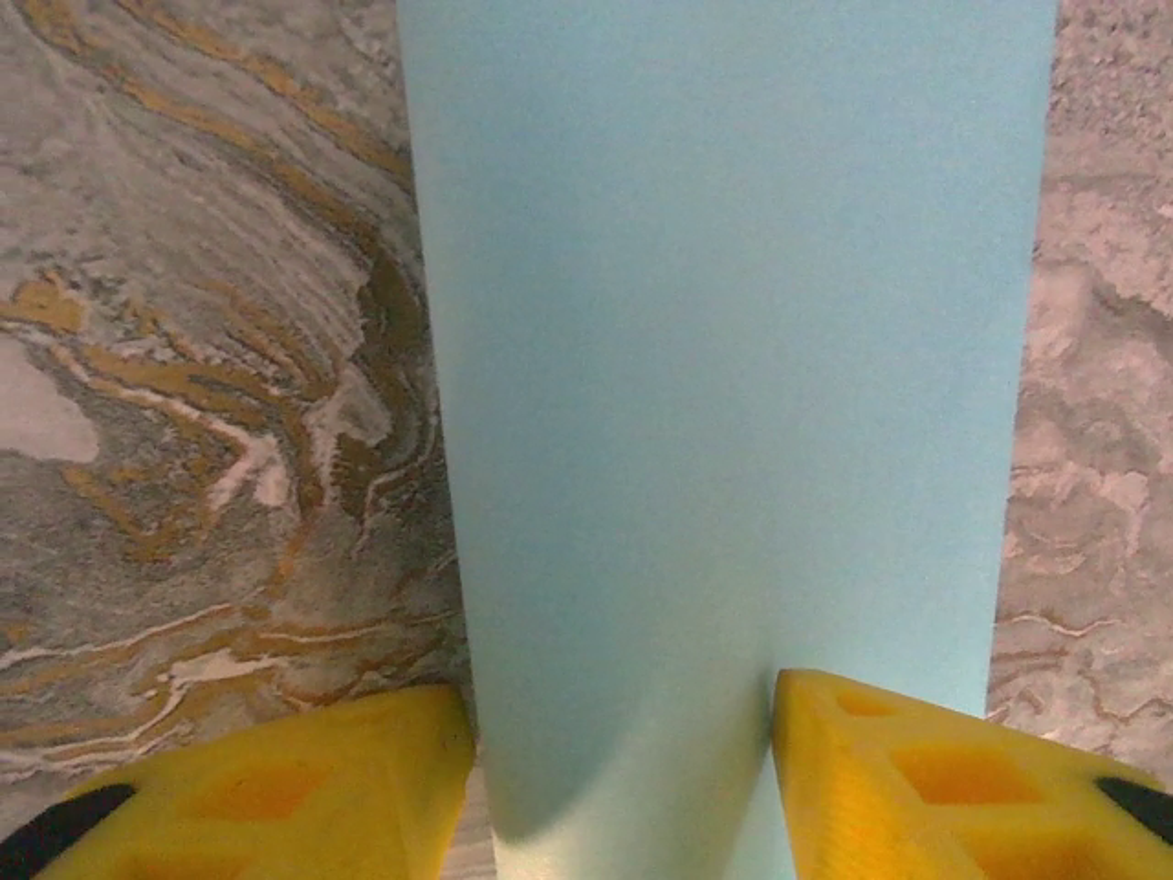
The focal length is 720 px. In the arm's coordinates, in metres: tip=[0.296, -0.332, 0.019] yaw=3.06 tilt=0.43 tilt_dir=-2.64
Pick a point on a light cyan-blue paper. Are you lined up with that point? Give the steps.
Light cyan-blue paper: at (730, 228)
Where the gripper would land: (605, 711)
Offset right in the picture ≈ 0.015 m
Offset up in the picture ≈ 0.060 m
Picture right, in the arm's axes = (cos(yaw), sin(yaw)) = (cos(3.06), sin(3.06)) = (-0.997, 0.082)
Picture up, in the arm's axes = (-sin(yaw), cos(yaw)) = (-0.082, -0.997)
Move = offset right * picture right + offset up * picture up = 0.015 * (-0.997, 0.082) + 0.060 * (-0.082, -0.997) = (-0.020, -0.059) m
Goal = tip + move = (0.296, -0.332) + (-0.020, -0.059) = (0.276, -0.391) m
Distance to move = sqrt((-0.020)^2 + (-0.059)^2) = 0.062 m
Lined up (within 0.02 m)? 0.062 >= 0.02, so no
